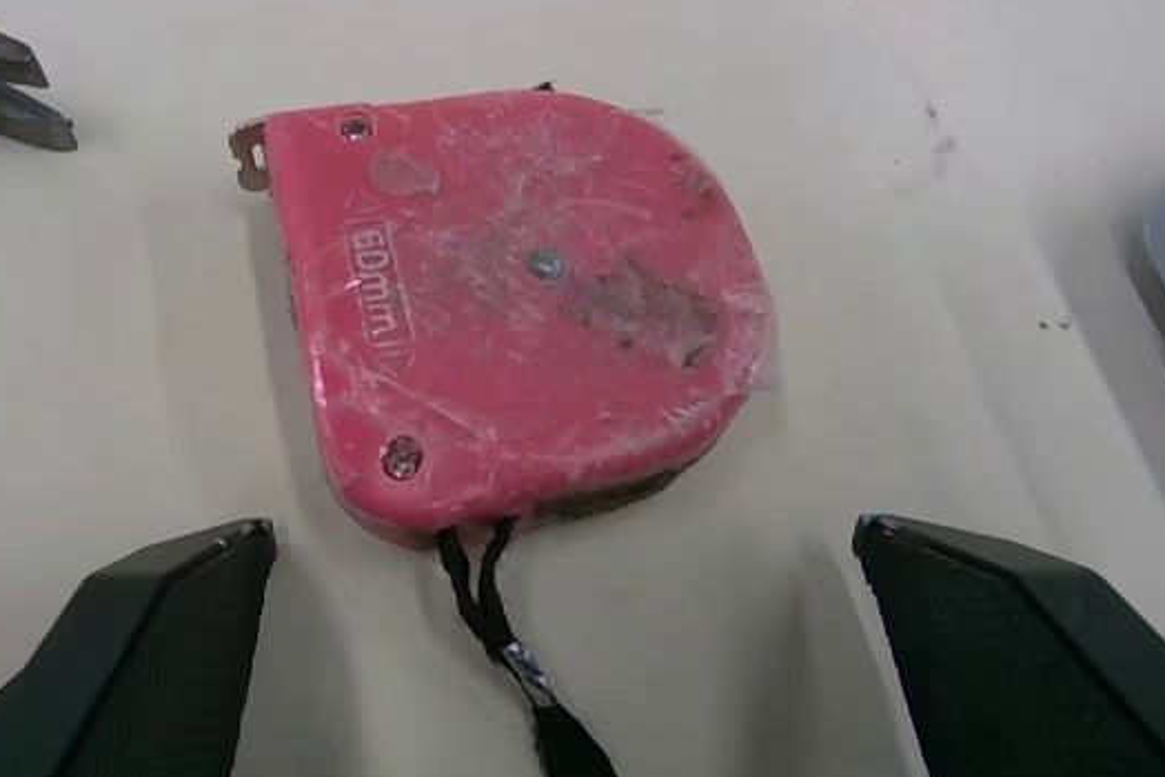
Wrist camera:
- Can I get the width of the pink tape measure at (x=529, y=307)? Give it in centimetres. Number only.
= 5.6
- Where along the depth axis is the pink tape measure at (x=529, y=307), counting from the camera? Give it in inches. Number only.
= 3.9
